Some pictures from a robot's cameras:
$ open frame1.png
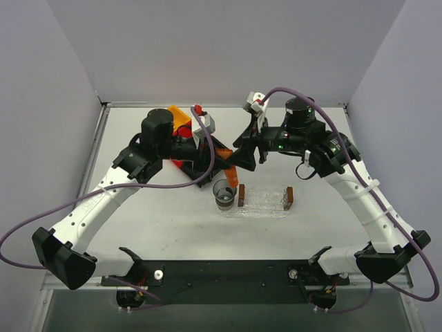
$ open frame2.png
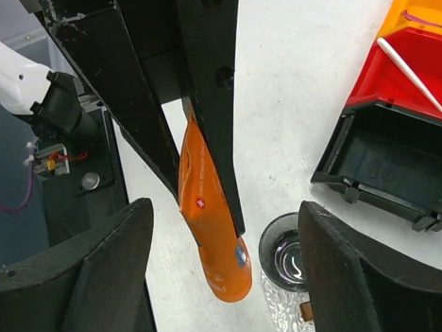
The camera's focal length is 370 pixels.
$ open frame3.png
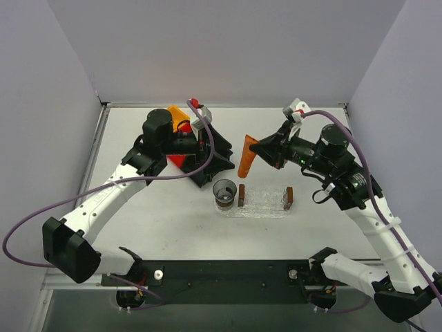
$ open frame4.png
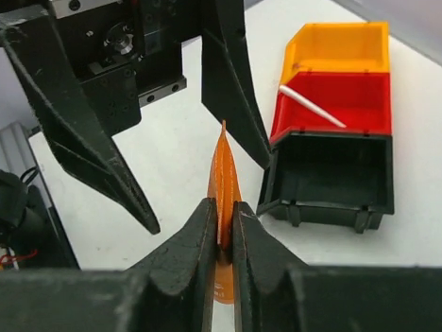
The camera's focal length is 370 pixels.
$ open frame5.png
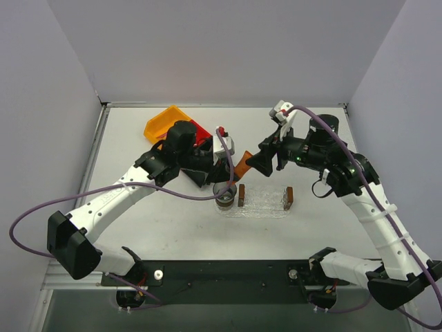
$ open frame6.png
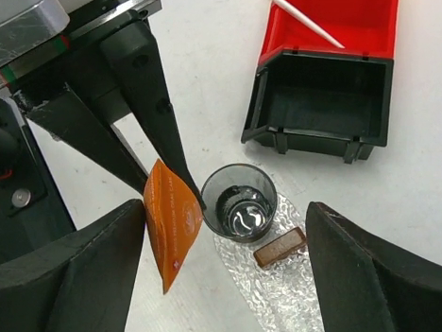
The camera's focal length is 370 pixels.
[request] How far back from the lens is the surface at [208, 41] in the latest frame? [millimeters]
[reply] 610 millimetres
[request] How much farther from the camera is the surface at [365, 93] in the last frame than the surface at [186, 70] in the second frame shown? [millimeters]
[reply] 384 millimetres
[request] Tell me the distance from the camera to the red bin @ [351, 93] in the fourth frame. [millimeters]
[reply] 602 millimetres
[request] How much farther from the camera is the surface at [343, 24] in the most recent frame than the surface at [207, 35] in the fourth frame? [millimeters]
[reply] 341 millimetres
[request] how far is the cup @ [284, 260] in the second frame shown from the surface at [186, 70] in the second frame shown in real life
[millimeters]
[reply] 355 millimetres
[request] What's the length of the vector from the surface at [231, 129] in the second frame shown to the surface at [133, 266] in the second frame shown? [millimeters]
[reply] 65 millimetres
